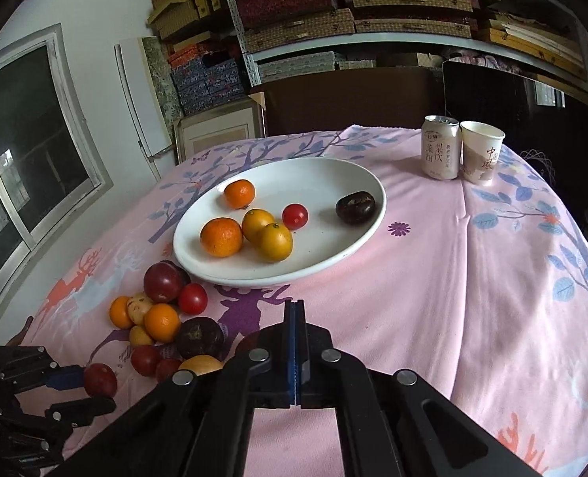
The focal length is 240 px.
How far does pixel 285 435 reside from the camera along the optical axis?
122 millimetres

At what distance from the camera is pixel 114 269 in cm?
30.9

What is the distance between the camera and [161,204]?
44.8 cm

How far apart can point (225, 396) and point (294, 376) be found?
26 millimetres

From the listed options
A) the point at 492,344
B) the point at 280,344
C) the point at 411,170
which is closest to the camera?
the point at 280,344

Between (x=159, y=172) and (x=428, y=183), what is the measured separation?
1519 millimetres

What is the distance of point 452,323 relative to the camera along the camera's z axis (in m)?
0.154

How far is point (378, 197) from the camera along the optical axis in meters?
0.252

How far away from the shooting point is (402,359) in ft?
0.481

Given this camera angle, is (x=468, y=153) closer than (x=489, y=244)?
No

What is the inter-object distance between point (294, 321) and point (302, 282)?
0.121 meters

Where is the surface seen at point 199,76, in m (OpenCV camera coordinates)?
(-0.579, -1.007, 1.179)

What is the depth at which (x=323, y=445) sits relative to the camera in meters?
0.112

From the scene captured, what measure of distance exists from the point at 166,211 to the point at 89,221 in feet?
3.278

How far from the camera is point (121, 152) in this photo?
1.082 metres

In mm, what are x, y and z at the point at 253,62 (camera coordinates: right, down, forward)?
(-205, -911, 1002)

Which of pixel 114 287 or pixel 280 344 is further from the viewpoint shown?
pixel 114 287

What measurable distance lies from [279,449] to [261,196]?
318 mm

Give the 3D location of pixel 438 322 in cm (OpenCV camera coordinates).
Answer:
(11.4, 6.5, 15.9)

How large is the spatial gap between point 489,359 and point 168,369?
0.803 ft

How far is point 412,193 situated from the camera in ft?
0.982

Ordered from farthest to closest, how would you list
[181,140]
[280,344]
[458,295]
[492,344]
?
[181,140] → [458,295] → [492,344] → [280,344]

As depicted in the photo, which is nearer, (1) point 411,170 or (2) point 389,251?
(2) point 389,251
